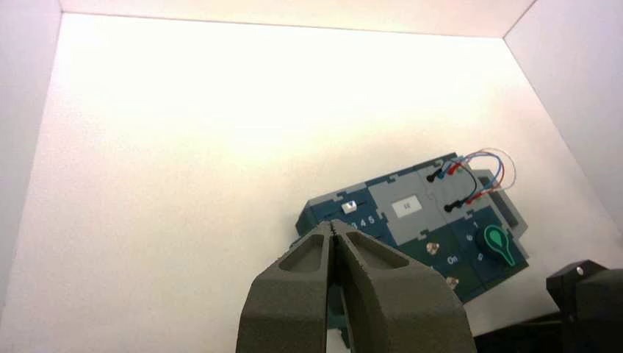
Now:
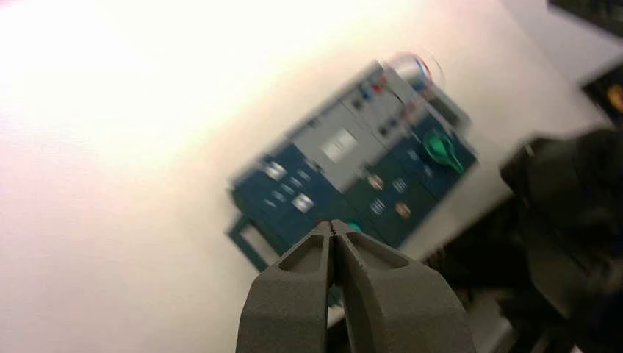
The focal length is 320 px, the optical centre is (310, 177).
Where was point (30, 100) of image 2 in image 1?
[165, 87]
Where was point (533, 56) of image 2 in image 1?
[589, 196]
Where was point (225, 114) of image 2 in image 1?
[310, 150]
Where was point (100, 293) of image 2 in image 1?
[155, 259]
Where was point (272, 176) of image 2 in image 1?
[343, 207]
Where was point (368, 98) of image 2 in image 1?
[440, 176]
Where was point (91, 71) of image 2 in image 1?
[218, 82]
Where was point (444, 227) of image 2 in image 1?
[478, 321]
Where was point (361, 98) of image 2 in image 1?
[434, 174]
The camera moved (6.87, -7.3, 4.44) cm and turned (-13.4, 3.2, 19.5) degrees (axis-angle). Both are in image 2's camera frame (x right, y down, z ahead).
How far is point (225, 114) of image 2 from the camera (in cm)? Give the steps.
Same point in image 1: (310, 150)
Lens distortion: small
Corrected for the turn = (310, 150) rotated by (13.4, -3.2, -19.5) degrees = (269, 78)
Disparity in x = 269 - 225 = 44 px
Pixels from centre = 269 - 310 = -41 px
Depth = (focal length * move right - pixels from centre * move ahead) / disparity = (320 * 6.87 - (-41) * 4.44) / 44 = (2198.4 - (-182.04)) / 44 = 2380.44 / 44 = 54.1 cm
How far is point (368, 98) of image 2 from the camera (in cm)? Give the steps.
Same point in image 1: (440, 176)
Lens distortion: small
Corrected for the turn = (440, 176) rotated by (13.4, -3.2, -19.5) degrees = (404, 60)
Disparity in y = 60 - 98 = -38 px
Pixels from centre = 60 - 177 = -117 px
Depth = (focal length * move down - pixels from centre * move ahead) / disparity = (320 * (-7.3) - (-117) * 4.44) / (-38) = (-2336 - (-519.48)) / (-38) = -1816.52 / (-38) = 47.8 cm
